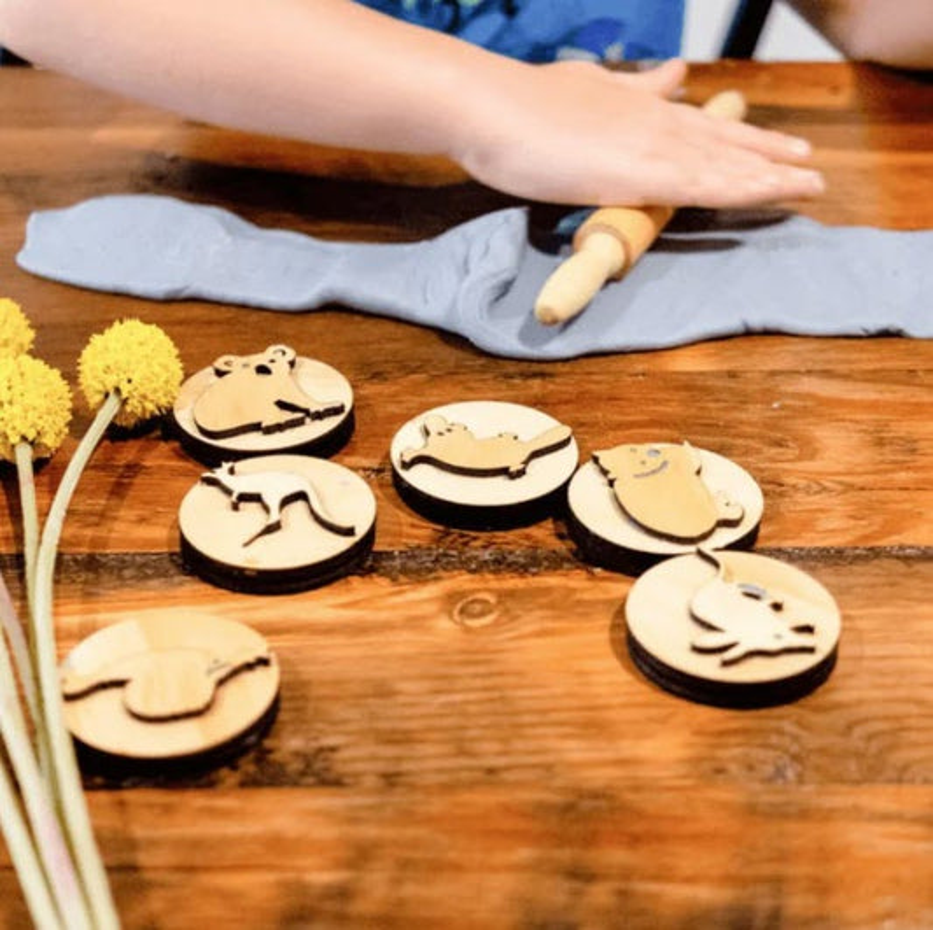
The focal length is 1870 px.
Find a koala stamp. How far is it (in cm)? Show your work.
Location: (258, 396)
Endpoints: (195, 401), (342, 401)
Span in the image = 342 − 195 = 147 px
True span ≈ 5.7 cm
Depth = focal length × true span / span in the image = 1870 × 5.7 / 147 = 72.5 cm
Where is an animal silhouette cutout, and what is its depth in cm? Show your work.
Location: (163, 680)
Endpoints: (62, 690), (270, 661)
Span in the image = √((270 − 62)² + (690 − 661)²) = 210 px
True span ≈ 6.6 cm
Depth = focal length × true span / span in the image = 1870 × 6.6 / 210 = 58.8 cm
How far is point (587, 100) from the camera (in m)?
0.881
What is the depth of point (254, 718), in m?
0.585
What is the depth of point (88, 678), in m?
0.592
